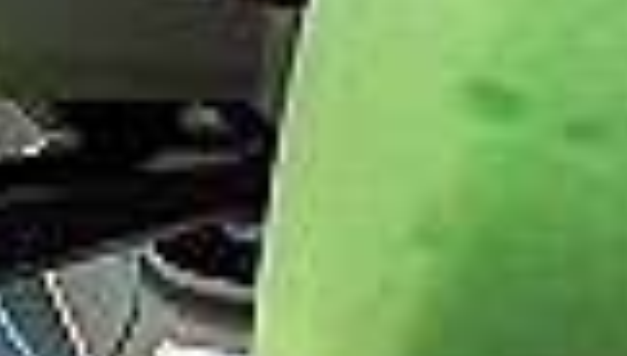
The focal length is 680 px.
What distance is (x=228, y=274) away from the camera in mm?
396

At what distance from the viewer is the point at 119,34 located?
16.0cm

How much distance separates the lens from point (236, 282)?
39.3 cm

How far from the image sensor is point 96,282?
1.506ft

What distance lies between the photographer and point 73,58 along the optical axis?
14.8 cm

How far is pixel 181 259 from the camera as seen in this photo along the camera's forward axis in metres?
0.405

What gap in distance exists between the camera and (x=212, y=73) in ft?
0.651

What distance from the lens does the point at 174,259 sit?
1.331ft

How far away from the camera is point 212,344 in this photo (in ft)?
1.356

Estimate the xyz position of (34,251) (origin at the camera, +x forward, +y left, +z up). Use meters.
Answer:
(0.157, 0.065, -0.017)
